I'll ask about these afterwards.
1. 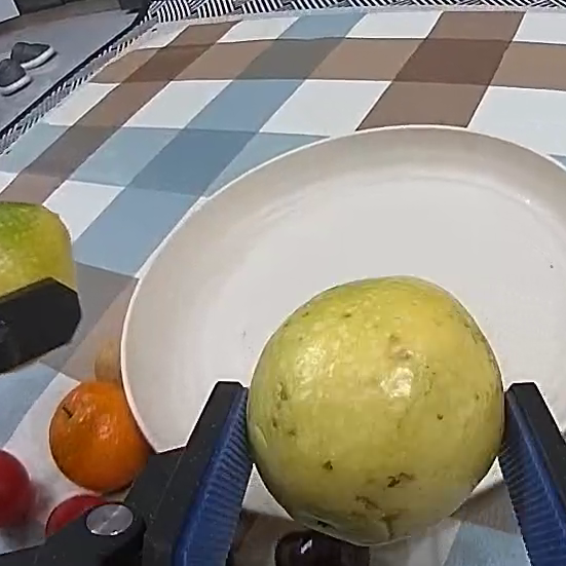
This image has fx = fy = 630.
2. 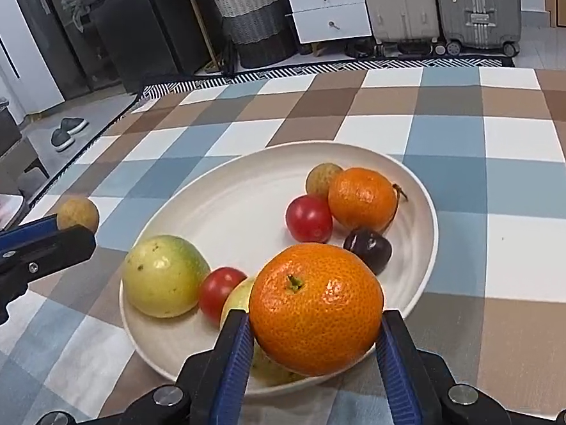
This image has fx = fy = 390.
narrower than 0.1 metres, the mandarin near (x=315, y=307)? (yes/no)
Yes
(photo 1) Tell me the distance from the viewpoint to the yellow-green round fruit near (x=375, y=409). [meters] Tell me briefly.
Roughly 0.102 metres from the viewpoint.
